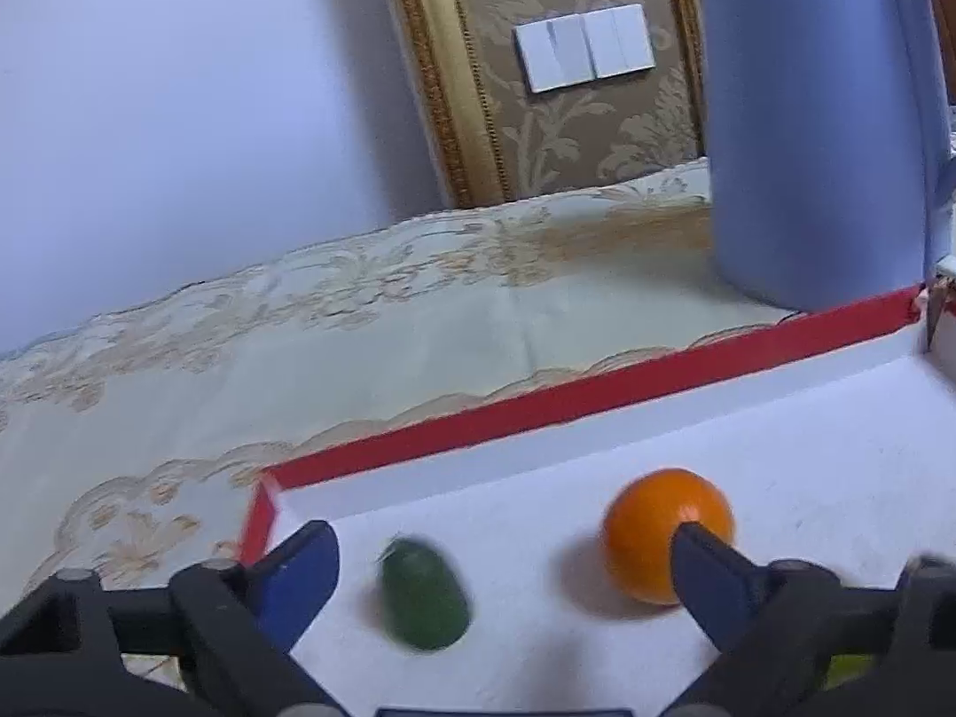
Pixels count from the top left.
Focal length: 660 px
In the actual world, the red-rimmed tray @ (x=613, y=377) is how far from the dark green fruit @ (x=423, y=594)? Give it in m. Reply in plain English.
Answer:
Between the red-rimmed tray and the dark green fruit, the distance is 0.116 m.
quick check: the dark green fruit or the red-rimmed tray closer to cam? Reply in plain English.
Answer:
Out of the dark green fruit and the red-rimmed tray, closest to the camera is the dark green fruit.
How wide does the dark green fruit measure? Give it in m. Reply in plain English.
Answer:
The span of the dark green fruit from edge to edge is 0.028 m.
